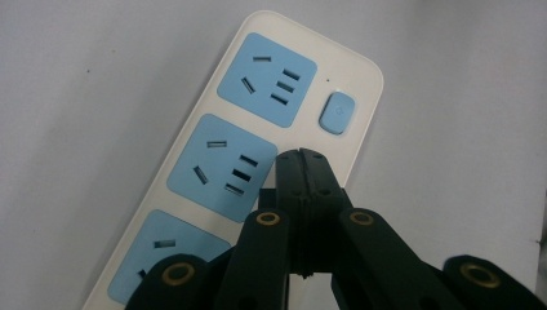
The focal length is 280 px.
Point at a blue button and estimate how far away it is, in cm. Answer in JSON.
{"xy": [337, 111], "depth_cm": 12.0}
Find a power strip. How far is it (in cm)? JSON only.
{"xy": [289, 98], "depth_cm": 12.0}
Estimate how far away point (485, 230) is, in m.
0.15
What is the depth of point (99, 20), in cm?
14.7
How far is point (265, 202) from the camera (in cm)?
8.8
